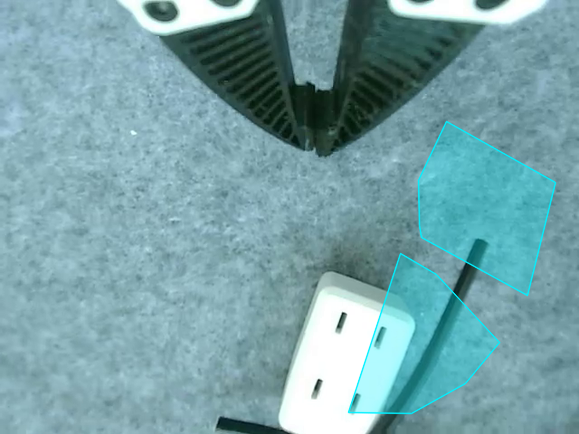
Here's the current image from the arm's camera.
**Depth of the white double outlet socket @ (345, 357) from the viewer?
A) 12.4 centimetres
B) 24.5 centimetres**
A

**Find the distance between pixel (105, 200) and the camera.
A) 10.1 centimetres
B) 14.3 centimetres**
B

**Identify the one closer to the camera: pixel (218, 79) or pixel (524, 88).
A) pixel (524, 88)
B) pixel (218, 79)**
B

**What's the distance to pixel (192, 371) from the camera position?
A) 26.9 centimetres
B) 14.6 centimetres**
B

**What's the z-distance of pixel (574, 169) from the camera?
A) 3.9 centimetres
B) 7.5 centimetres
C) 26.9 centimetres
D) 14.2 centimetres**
D

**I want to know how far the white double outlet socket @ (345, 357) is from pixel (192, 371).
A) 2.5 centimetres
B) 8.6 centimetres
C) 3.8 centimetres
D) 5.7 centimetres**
D

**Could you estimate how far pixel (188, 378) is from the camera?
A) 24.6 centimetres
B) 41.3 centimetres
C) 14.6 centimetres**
C

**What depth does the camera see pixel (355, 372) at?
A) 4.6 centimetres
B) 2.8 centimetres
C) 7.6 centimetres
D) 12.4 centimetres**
D

